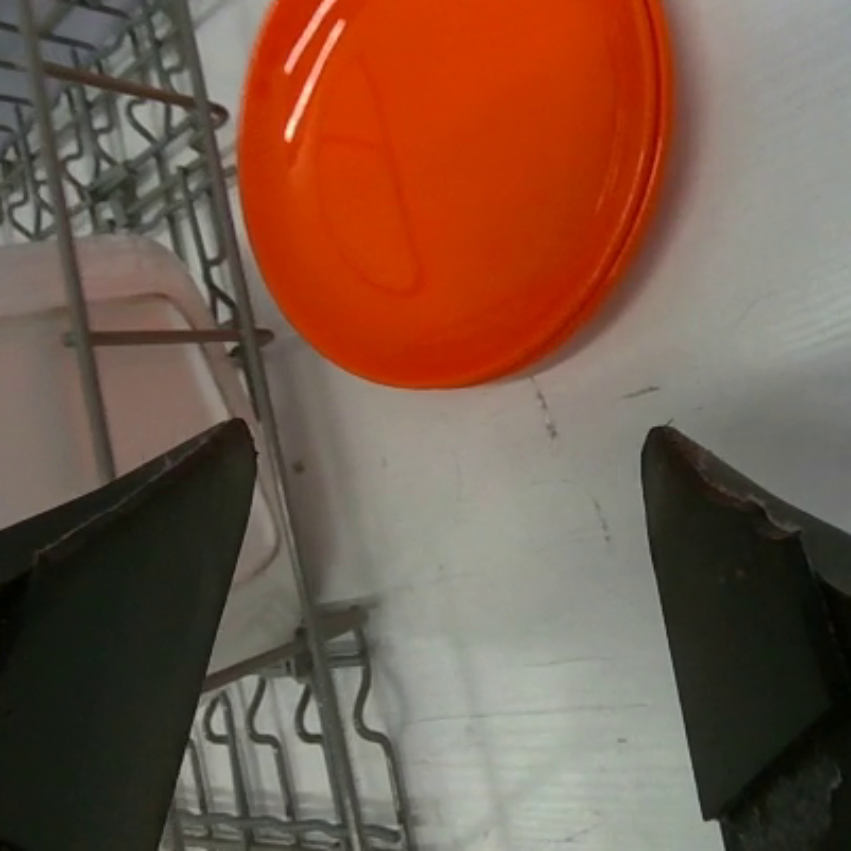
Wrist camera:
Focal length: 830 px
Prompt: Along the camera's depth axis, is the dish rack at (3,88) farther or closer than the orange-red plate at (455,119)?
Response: Farther.

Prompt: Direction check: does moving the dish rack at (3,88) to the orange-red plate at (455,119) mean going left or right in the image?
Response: Right.

